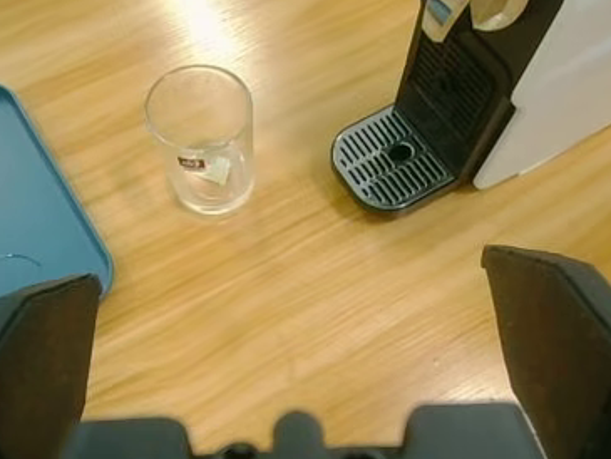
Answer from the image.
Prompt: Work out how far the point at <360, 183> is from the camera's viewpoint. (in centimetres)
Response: 39.3 cm.

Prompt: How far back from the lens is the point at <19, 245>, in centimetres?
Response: 37.7 cm.

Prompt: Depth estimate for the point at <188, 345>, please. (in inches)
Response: 13.7 in.

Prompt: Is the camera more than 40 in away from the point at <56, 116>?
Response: No.

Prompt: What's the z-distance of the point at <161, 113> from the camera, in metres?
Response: 0.368 m.

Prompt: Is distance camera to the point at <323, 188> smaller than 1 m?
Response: Yes.

